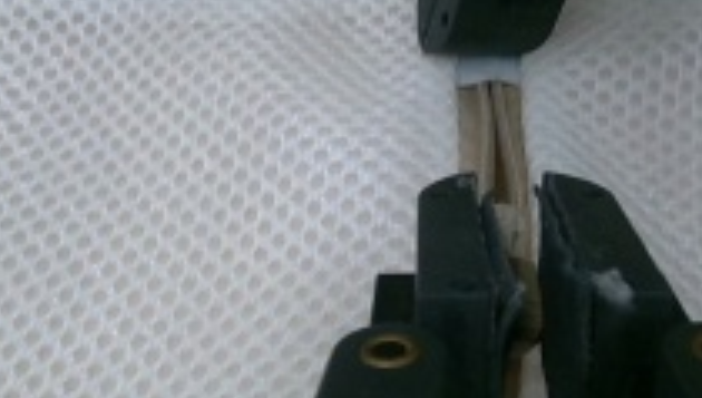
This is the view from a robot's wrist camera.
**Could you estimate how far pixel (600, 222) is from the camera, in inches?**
Maybe 3.3 inches.

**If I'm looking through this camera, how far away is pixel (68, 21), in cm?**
About 16.3 centimetres.

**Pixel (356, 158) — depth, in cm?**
13.8 centimetres, roughly.

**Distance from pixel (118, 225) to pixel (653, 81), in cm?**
roughly 10.4 centimetres

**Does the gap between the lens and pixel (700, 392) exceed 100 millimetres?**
no

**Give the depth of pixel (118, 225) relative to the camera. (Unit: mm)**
That's 140 millimetres.

